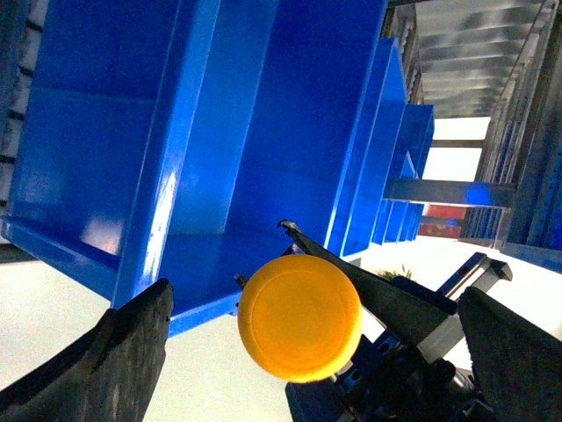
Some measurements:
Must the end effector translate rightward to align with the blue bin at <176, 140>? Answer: nope
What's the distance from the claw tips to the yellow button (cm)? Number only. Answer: 1.0
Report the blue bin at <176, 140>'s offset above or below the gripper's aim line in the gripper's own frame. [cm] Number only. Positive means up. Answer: 0.9
